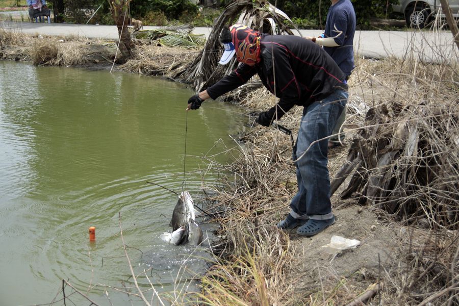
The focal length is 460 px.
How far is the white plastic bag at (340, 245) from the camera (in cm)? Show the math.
Edge pixels: (323, 250), (355, 239)
Physical size ≈ 27.0 cm
Size in pixels = √((355 - 323)² + (250 - 239)²) = 34 px
Depth = focal length · physical size / size in pixels = 460 · 27.0 / 34 = 365.3 cm
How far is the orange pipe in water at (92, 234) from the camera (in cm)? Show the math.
Edge pixels: (92, 226), (92, 241)
Physical size ≈ 15.0 cm
Size in pixels = 241 - 226 = 15 px
Depth = focal length · physical size / size in pixels = 460 · 15.0 / 15 = 460.0 cm
